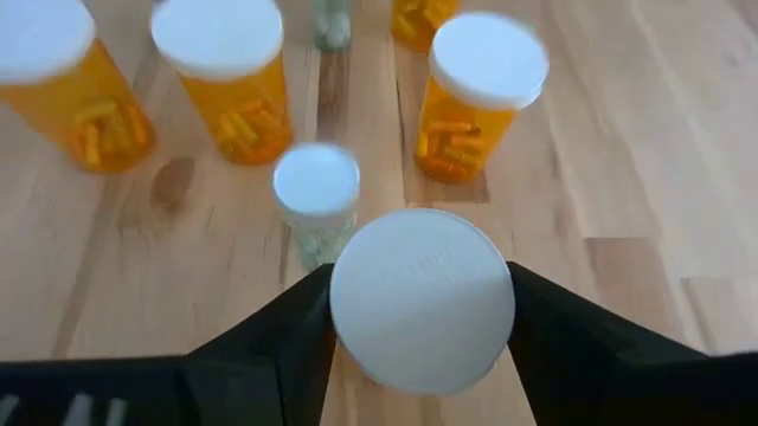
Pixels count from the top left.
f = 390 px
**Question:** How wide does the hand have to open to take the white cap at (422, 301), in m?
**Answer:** Just about 0.04 m.

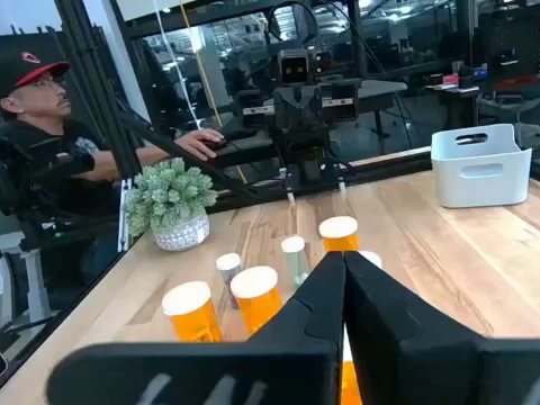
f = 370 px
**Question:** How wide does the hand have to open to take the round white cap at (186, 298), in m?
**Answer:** Just about 0.05 m.

